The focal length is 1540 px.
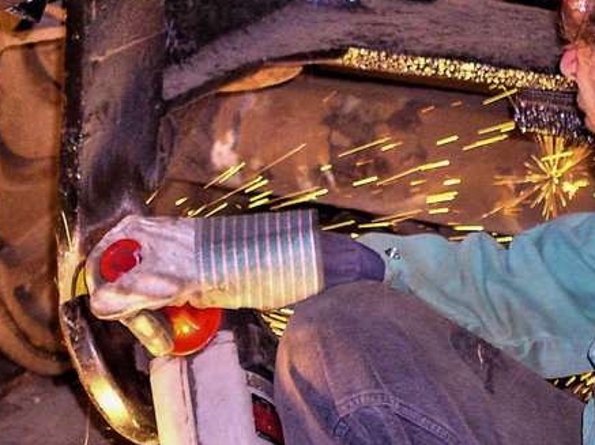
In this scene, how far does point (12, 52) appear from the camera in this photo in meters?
3.45

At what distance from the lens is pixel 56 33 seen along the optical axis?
116 inches

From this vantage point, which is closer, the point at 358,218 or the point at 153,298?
the point at 153,298

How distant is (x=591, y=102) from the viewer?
215cm

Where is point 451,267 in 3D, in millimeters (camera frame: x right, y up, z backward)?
(267, -78, -2667)

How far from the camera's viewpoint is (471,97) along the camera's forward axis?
3.28m

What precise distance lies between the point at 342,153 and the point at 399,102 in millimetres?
169

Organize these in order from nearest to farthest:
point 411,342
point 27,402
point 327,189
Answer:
1. point 411,342
2. point 327,189
3. point 27,402

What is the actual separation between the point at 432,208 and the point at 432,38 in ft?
1.24

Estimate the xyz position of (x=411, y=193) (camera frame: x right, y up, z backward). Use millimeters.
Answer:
(240, 60, -3217)

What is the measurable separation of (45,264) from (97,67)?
1264 mm

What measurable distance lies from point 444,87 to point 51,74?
3.13ft

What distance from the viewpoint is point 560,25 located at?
230cm

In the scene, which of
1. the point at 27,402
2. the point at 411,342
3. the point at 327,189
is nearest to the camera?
the point at 411,342

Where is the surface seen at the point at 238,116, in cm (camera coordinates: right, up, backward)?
(-13, 23, -330)

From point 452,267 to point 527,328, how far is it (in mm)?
165

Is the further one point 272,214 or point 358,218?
point 358,218

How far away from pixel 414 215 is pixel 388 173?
104 mm

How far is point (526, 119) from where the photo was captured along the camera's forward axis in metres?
2.93

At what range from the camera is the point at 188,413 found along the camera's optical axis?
264 cm

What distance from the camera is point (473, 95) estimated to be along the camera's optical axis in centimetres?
328

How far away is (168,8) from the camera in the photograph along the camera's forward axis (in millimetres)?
2863
